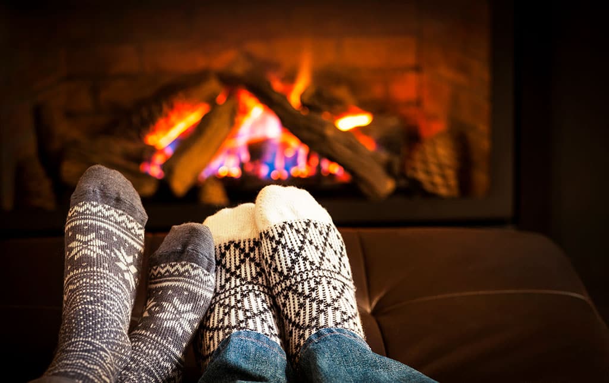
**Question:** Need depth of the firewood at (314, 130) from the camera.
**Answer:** About 1.63 m

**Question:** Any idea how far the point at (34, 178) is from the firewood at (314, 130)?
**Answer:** About 0.55 m

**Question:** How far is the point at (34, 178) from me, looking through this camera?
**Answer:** About 1.69 m

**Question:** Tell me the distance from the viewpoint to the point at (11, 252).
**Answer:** About 1.20 m

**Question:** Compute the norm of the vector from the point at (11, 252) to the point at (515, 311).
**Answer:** About 0.67 m

